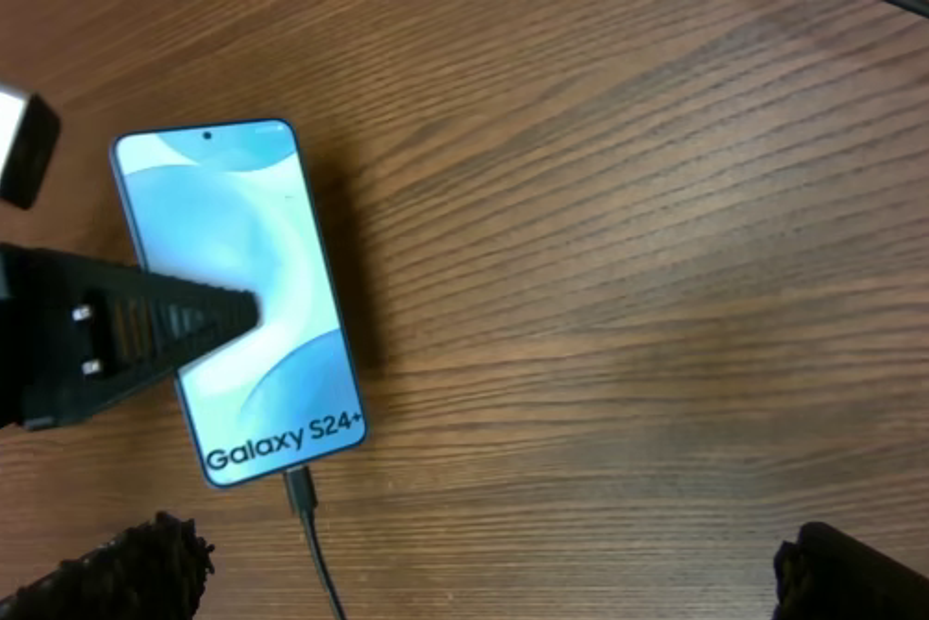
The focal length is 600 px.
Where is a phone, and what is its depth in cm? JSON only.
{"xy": [217, 202], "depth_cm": 25.9}
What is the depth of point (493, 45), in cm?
29.9
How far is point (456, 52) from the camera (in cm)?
30.6
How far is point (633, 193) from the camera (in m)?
0.284
